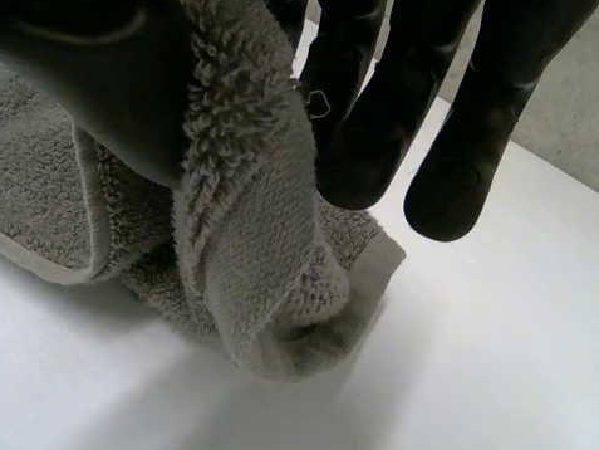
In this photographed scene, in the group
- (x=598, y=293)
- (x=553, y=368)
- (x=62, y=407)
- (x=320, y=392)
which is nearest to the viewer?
(x=62, y=407)

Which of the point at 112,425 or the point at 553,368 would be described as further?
the point at 553,368

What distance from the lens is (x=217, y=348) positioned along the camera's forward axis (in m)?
0.207

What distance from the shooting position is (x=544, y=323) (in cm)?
32.8

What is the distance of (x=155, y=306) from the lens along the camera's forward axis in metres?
0.207

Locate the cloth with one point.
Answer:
(254, 244)

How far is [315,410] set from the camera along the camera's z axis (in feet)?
0.674

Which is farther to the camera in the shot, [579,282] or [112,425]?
[579,282]

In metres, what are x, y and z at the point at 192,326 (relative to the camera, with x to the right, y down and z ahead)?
(-0.045, 0.043, 0.207)

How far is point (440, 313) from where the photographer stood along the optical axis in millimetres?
292

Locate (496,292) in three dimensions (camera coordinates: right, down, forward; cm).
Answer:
(13.3, 4.5, 33.6)

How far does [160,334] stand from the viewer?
0.662 ft

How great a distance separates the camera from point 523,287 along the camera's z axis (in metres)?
0.354

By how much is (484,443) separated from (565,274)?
222 mm

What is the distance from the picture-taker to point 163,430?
0.174 m

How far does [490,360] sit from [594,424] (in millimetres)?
65

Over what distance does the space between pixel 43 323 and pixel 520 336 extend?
0.870ft

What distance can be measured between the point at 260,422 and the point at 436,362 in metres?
0.110
